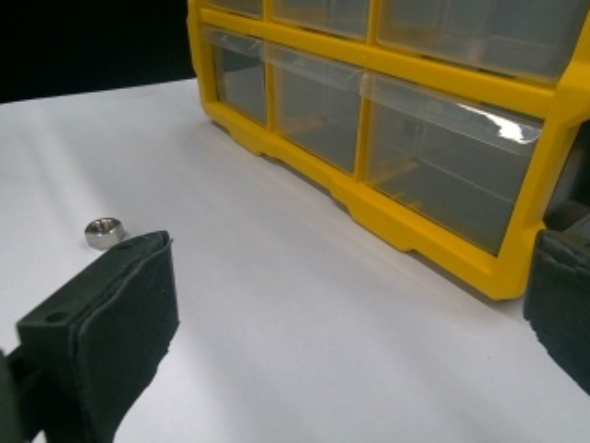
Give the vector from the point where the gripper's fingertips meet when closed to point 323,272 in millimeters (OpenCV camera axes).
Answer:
(5, 24, 142)

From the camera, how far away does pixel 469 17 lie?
0.630 ft

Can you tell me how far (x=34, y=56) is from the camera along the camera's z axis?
717 millimetres

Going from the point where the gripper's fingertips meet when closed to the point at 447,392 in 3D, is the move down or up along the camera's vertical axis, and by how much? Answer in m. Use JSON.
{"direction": "down", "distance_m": 0.071}

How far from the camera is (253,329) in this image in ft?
0.710

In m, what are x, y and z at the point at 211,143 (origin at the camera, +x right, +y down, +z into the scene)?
(-0.088, -0.083, 0.426)

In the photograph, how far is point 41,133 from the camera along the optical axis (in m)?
0.443

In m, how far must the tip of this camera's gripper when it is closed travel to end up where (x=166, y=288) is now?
0.048

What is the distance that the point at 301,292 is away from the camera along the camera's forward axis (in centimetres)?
23.9

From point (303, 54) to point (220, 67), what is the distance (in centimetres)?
16.9

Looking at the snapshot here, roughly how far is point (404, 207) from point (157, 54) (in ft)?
2.421

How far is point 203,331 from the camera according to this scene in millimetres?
215

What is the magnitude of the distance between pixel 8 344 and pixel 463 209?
25.6 cm

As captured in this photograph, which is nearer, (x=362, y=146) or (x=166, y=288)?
(x=166, y=288)

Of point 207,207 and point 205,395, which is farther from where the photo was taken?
point 207,207

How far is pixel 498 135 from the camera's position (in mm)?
188

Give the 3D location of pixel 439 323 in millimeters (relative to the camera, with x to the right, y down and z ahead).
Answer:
(80, 56, 217)

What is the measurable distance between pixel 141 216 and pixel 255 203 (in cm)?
8.7

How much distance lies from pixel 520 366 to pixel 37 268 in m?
0.286

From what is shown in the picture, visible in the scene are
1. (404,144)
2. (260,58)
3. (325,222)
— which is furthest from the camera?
(260,58)

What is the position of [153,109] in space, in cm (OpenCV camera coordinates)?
(-17.7, -14.1, 51.1)

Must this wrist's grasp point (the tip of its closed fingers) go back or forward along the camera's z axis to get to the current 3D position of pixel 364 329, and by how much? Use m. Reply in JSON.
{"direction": "forward", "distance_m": 0.103}

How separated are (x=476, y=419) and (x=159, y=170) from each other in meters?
0.316

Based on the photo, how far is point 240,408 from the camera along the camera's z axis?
17.8 cm

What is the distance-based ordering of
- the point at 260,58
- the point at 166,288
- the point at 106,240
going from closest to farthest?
1. the point at 166,288
2. the point at 106,240
3. the point at 260,58

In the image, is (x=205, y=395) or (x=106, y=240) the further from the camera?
(x=106, y=240)

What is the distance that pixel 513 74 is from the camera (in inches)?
7.14
